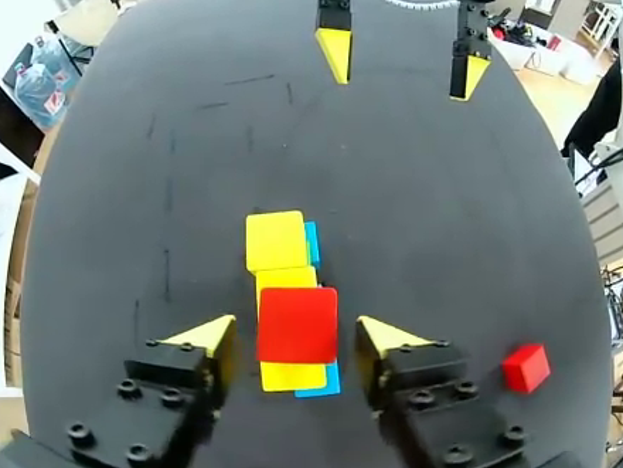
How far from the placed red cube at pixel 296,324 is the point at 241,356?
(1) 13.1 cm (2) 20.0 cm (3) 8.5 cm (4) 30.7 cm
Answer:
1
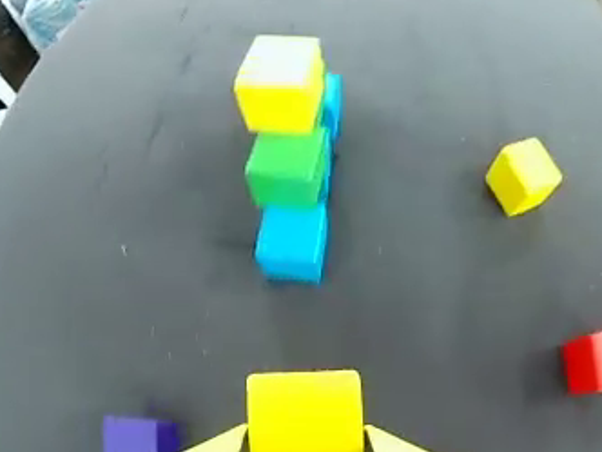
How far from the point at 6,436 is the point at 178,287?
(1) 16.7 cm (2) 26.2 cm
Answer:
1
